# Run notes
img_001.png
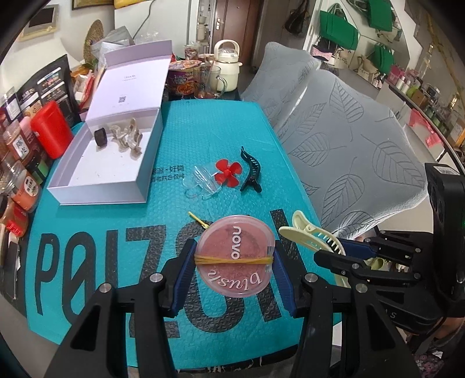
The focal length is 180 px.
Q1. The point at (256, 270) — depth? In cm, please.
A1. 10.5 centimeters

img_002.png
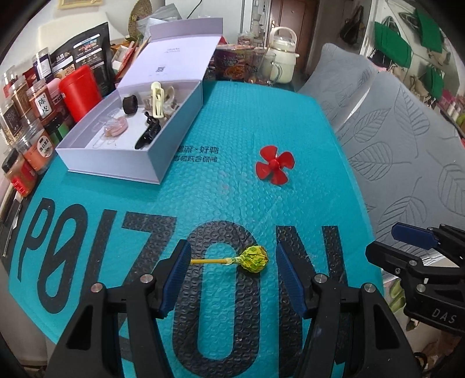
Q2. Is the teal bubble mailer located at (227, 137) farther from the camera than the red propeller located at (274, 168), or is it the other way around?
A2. the teal bubble mailer

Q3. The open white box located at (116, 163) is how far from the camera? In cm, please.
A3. 20.0 centimeters

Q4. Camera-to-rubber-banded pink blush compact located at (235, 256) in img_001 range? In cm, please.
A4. 10.5 centimeters

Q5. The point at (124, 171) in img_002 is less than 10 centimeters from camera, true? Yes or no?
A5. no

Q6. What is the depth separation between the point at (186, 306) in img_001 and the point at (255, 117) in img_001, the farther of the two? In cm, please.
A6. 24.4 centimeters

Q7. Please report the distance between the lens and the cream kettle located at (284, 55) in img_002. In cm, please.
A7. 38.4 centimeters

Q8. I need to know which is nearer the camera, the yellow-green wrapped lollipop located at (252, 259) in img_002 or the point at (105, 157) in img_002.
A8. the yellow-green wrapped lollipop located at (252, 259) in img_002

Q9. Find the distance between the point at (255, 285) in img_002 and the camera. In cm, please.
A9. 16.2 centimeters

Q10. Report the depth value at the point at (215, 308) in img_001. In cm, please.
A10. 20.7 centimeters

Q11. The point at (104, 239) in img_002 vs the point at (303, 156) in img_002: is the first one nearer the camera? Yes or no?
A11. yes

